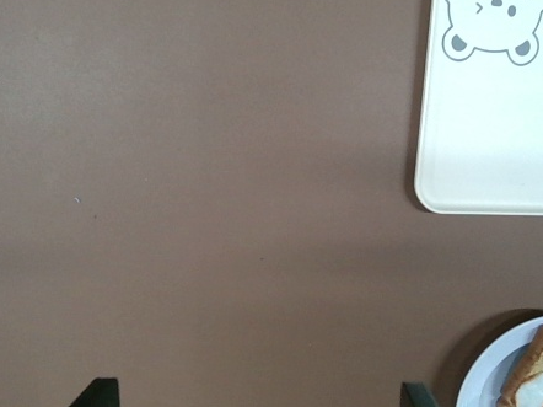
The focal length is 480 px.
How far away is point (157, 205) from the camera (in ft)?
1.566

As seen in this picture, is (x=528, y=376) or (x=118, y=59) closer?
(x=118, y=59)

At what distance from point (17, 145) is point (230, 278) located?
23.9 cm

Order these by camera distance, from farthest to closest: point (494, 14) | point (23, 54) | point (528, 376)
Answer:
point (528, 376) > point (494, 14) > point (23, 54)

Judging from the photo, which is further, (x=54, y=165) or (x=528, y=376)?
(x=528, y=376)

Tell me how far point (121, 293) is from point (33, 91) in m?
0.208

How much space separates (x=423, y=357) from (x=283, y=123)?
309 millimetres

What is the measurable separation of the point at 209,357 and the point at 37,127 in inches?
11.26

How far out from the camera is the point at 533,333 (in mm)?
505

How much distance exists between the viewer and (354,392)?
533 millimetres

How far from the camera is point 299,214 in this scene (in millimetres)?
492

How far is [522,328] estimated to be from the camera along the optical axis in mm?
501

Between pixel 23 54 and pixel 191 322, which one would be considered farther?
pixel 191 322

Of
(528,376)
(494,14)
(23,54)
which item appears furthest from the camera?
(528,376)

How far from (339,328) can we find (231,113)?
0.257 m

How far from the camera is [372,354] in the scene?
527 mm

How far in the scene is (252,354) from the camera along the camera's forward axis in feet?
1.684

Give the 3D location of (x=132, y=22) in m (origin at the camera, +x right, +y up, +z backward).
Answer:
(-0.127, 0.164, -0.447)

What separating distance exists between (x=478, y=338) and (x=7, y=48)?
56.9 centimetres

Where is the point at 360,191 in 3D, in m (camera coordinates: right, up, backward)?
(0.093, 0.012, -0.493)

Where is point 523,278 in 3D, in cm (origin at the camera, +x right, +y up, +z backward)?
(29.0, -8.6, -52.8)

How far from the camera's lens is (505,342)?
1.648ft

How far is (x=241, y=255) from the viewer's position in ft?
1.619
